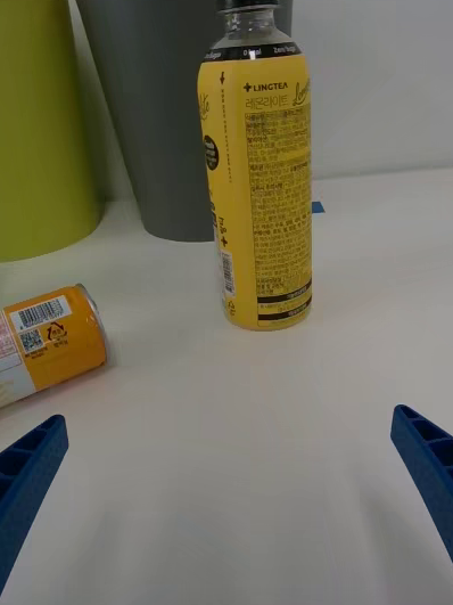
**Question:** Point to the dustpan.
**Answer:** I can't find the dustpan in this picture.

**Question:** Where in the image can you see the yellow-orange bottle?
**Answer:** (256, 157)

